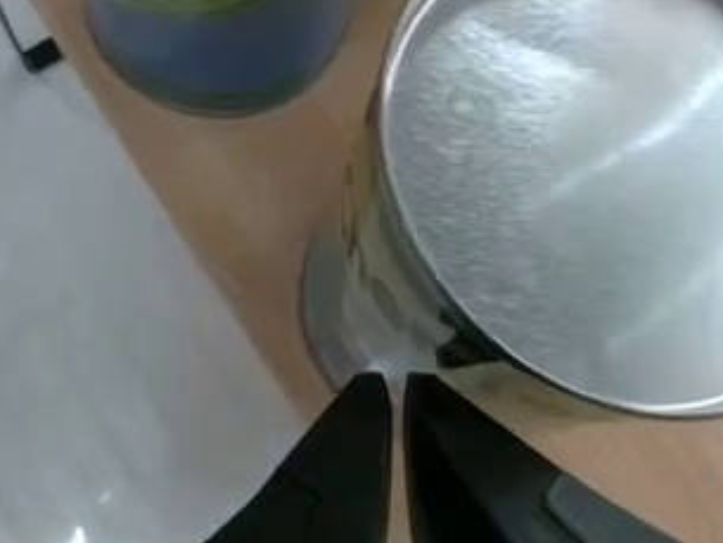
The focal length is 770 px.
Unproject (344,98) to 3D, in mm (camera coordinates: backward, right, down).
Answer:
(-200, -4, -44)

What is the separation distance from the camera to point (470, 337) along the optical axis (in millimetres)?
113

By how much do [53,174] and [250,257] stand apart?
0.600ft

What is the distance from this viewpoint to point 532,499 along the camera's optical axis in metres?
0.070

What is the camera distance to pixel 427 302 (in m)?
0.117

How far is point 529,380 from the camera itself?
112 millimetres

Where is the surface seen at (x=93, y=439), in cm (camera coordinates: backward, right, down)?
(-30.7, -10.8, 6.8)

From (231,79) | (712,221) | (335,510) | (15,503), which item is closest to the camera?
(335,510)

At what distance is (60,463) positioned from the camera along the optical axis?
11.90 inches

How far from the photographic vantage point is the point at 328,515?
6.6 centimetres

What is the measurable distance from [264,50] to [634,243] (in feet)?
0.291

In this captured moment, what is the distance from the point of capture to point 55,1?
194 millimetres

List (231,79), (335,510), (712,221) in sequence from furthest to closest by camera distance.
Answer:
(231,79), (712,221), (335,510)

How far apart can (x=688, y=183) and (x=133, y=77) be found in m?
0.127

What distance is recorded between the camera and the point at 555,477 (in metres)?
0.075

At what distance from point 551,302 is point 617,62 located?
0.044 metres

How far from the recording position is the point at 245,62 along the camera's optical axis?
0.170 m

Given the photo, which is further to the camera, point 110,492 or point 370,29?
point 110,492

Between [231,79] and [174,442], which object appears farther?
[174,442]

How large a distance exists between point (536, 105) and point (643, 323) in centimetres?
3.8

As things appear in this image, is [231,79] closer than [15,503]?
Yes

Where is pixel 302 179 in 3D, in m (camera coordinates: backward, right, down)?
(-0.193, -0.015, -0.023)

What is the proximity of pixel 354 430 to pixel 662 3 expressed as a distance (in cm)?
9.6
